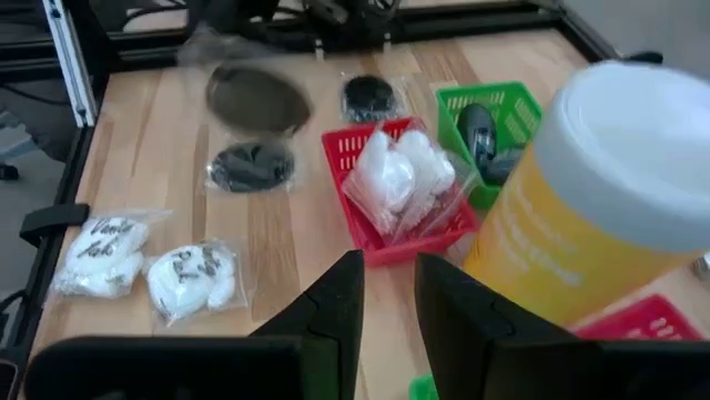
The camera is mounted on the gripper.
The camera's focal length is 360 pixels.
- Would the gripper be moving toward the white packet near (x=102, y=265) if it traveled left? Write 1 for yes and 0 for no.
- 1
- If the gripper moves 10 centimetres straight forward, do its fingertips overshoot the position level with the white packet? Write 1 for yes and 0 for no.
- 0
- The red basket near (x=344, y=142) must be brought in line with the gripper. Does it move left or right in the image?
- right
- Using the red basket near (x=344, y=142) as the anchor, which vertical direction in the image is the white packet? Answer up or down.
- down
